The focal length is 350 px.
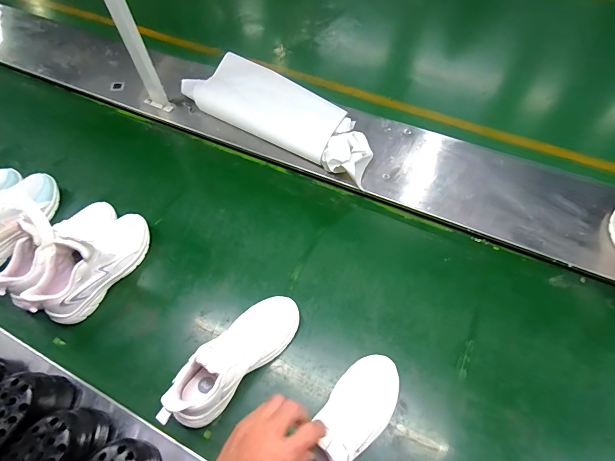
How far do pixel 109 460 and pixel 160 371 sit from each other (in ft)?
0.64

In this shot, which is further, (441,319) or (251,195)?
(251,195)

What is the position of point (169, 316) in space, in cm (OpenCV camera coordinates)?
(-26.1, 16.3, 65.4)

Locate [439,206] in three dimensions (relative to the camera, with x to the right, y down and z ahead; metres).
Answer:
(0.284, -0.052, 0.751)

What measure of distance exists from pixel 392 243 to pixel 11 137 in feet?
3.46

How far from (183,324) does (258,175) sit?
0.36 meters

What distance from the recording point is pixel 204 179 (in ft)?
2.63

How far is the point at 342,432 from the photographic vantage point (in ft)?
1.61

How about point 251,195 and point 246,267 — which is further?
point 251,195

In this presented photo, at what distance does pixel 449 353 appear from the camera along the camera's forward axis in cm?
61.8

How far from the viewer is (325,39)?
238.2 cm

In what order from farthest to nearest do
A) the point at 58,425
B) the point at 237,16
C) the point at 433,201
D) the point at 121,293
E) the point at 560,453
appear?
the point at 237,16 > the point at 433,201 > the point at 121,293 > the point at 560,453 > the point at 58,425

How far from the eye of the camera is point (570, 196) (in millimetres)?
759

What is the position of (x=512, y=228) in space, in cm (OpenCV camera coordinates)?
(41.4, -0.4, 70.5)

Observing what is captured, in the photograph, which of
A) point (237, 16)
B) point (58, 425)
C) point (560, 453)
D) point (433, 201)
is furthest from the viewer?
point (237, 16)

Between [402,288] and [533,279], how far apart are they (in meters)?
0.26

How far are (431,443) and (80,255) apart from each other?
661 millimetres

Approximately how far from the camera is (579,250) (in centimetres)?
69.3

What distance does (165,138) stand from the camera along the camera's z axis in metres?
0.89

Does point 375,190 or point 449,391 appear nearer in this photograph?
point 449,391

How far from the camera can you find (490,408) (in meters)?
0.57

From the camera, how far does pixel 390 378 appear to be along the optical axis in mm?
565

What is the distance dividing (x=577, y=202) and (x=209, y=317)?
0.81 metres
